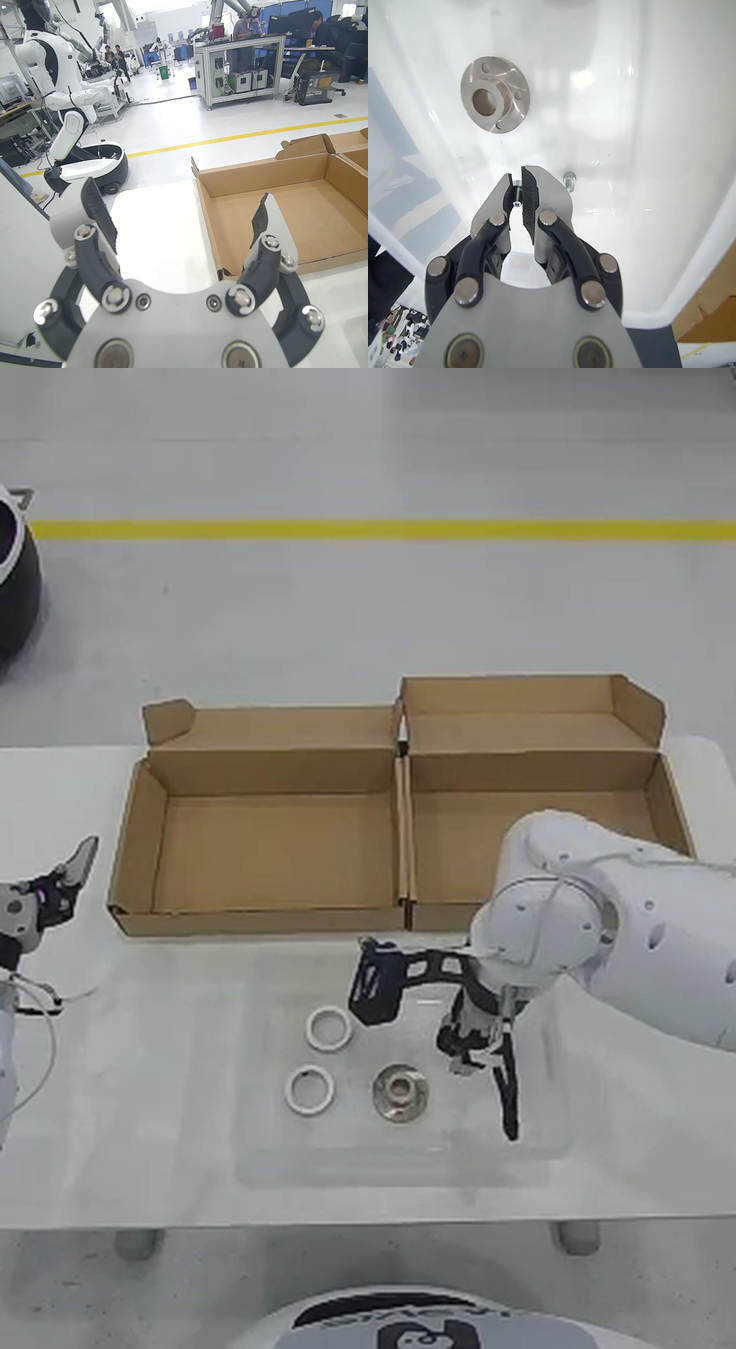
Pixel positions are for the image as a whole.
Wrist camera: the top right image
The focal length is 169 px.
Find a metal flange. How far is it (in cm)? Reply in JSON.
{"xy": [495, 94], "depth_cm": 11.1}
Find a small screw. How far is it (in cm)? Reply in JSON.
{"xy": [516, 194], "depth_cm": 12.0}
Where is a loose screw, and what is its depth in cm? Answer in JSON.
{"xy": [569, 180], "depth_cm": 15.7}
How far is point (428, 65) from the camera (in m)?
0.134
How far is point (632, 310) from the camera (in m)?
0.117
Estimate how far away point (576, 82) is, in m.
0.118
